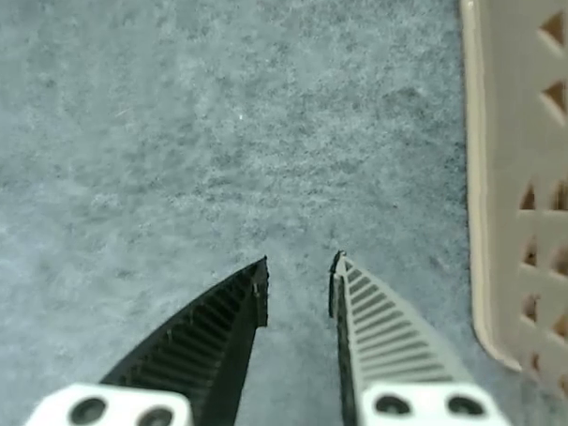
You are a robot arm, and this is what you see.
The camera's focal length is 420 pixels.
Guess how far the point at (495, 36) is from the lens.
0.139 metres
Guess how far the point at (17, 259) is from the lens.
0.162 metres
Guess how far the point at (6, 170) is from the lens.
0.162 metres
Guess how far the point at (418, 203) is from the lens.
0.158 metres
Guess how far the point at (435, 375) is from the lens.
0.083 metres
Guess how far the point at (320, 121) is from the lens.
0.160 metres
